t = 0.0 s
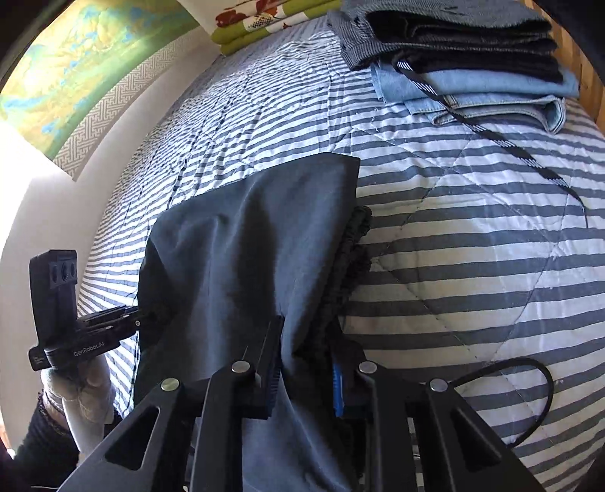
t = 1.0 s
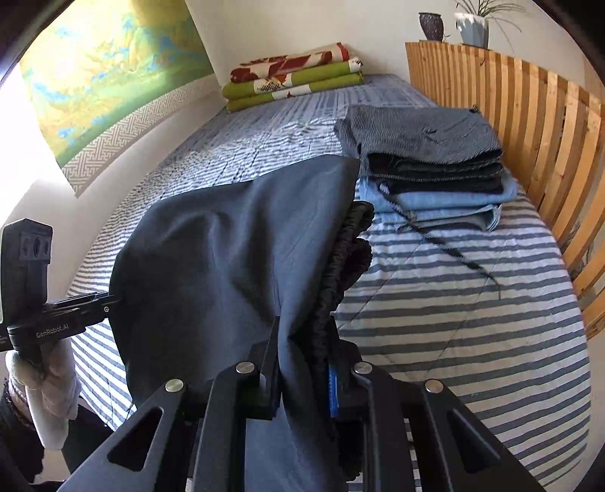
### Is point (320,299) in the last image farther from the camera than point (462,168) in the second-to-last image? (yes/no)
No

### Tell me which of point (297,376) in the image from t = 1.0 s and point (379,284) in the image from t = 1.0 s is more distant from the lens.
Point (379,284) in the image from t = 1.0 s

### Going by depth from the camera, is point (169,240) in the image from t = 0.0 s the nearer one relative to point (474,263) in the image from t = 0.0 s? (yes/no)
No

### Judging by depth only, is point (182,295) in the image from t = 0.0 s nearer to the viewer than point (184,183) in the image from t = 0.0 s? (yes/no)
Yes

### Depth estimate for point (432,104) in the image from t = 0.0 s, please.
15.4 centimeters

